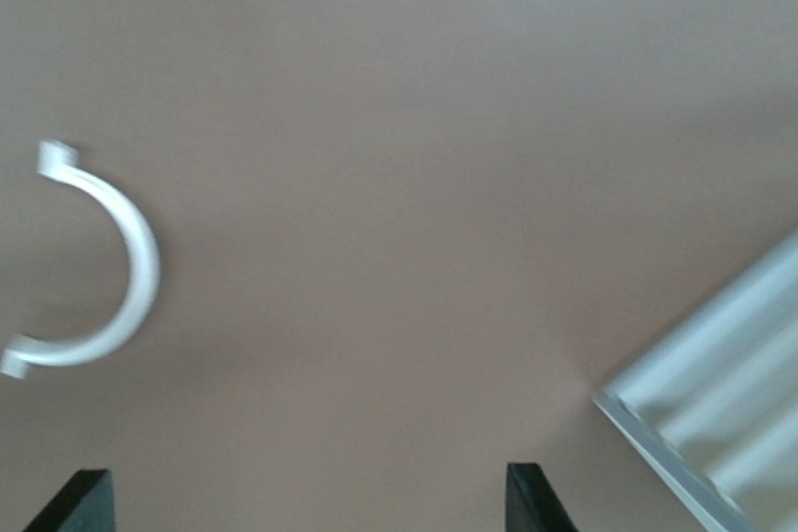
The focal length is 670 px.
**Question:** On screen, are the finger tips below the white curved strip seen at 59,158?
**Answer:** yes

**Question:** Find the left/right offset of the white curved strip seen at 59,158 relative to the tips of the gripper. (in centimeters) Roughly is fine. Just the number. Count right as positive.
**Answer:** -22

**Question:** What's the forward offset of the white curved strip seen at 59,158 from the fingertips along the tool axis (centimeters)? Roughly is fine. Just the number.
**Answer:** 36

